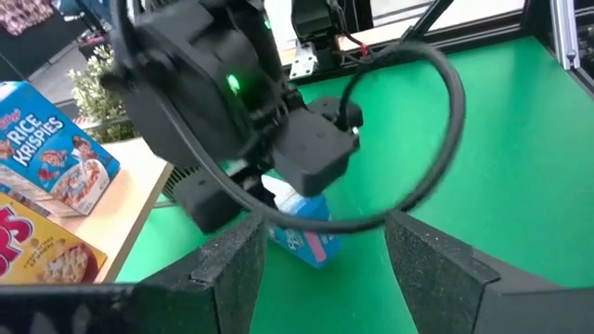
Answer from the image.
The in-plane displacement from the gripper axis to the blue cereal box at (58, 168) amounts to 0.244m left and 0.042m down.
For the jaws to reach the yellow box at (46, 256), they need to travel 0.198m left, 0.081m down and 0.089m forward.
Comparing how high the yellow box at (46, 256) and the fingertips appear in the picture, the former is lower.
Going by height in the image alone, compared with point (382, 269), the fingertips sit higher.
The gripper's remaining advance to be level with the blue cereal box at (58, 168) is 0.174m.
